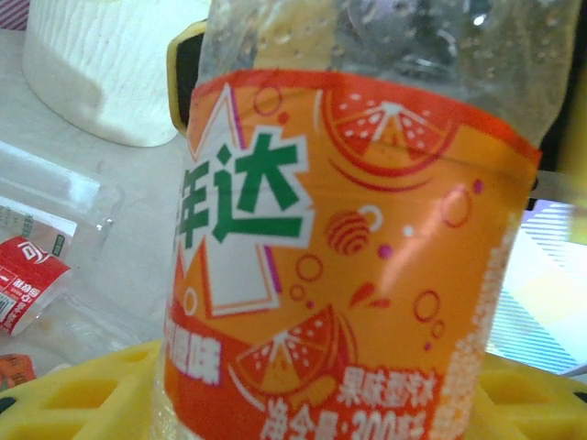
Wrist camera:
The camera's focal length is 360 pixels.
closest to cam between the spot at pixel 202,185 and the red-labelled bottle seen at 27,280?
spot at pixel 202,185
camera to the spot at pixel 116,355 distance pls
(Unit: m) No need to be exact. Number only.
0.08
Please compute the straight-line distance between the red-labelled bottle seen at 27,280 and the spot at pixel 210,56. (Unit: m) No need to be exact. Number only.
0.27
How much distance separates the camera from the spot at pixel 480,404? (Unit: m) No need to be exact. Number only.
0.06
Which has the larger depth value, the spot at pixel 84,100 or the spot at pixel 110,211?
spot at pixel 84,100
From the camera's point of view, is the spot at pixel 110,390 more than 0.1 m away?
no
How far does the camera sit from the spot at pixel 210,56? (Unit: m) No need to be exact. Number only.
0.07
